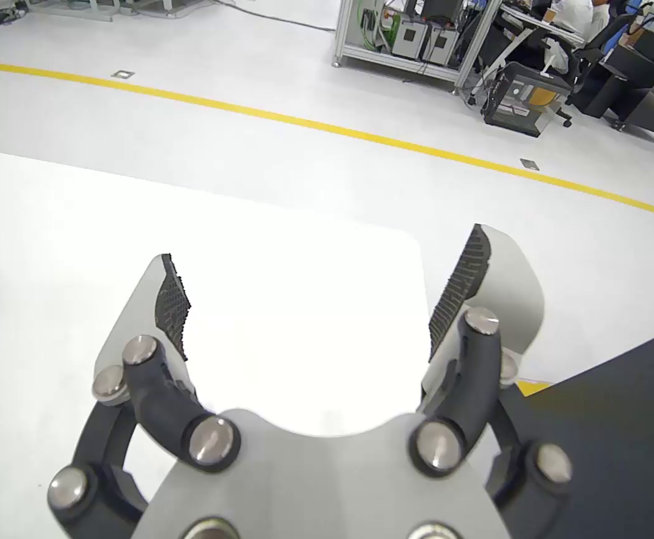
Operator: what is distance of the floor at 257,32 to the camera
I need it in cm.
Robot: Roughly 267.1 centimeters.
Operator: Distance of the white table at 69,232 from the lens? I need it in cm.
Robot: Maybe 37.8 centimeters.
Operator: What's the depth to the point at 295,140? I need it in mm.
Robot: I'd estimate 1709 millimeters.
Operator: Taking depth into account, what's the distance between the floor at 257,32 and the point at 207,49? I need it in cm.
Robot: About 68.9 centimeters apart.
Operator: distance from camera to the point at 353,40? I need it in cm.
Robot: Looks like 229.5 centimeters.
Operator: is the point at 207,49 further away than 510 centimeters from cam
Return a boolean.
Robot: False
